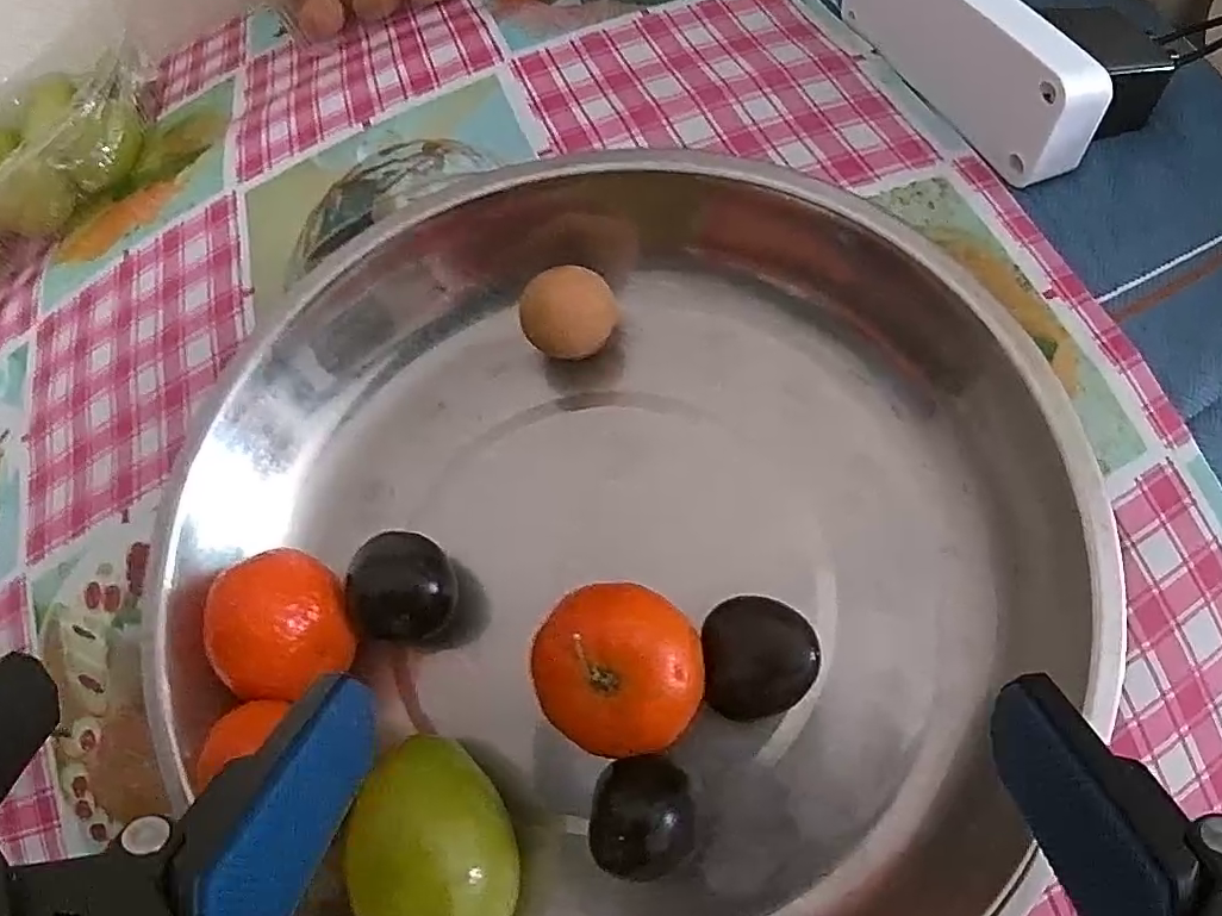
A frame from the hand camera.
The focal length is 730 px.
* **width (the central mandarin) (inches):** 1.4
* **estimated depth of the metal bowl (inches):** 5.9
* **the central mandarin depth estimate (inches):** 5.4
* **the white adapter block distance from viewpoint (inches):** 7.8
